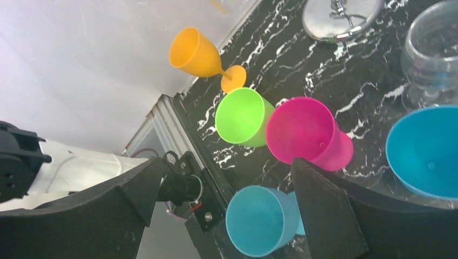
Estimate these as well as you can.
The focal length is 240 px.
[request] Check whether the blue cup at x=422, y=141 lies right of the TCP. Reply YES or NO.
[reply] YES
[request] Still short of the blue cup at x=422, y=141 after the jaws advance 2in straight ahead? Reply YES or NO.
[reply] YES
